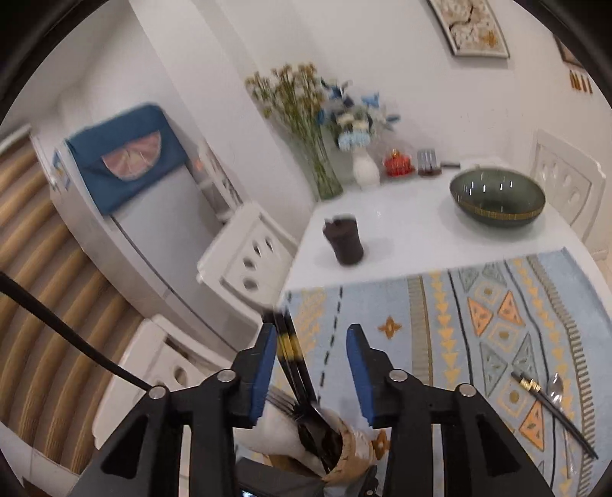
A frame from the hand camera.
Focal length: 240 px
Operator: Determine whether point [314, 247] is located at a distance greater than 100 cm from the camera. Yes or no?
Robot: No
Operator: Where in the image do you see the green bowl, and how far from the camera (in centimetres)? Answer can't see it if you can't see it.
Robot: [497, 199], 43 cm
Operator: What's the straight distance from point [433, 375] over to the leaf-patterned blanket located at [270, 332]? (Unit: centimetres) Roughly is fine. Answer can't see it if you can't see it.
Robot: can't see it
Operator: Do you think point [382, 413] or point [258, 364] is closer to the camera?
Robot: Point [382, 413]
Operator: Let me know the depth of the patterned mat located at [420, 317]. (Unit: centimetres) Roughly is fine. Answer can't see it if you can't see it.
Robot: 36 cm
